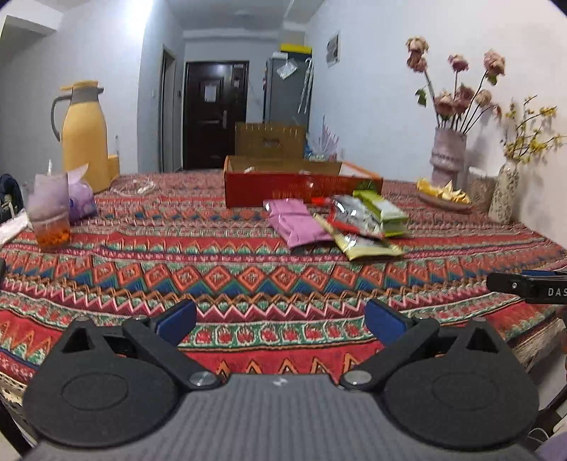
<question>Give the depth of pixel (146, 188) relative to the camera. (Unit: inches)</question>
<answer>The depth is 23.7 in.</answer>
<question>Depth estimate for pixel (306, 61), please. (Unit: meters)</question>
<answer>Roughly 2.808 m.</answer>
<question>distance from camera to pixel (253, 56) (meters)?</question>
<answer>Close to 4.101 m.</answer>
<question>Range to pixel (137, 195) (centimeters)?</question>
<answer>Maybe 55.3 cm.</answer>
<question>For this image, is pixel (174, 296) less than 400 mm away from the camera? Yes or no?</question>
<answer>Yes</answer>
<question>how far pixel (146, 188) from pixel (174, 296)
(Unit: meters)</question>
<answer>~0.467 m</answer>
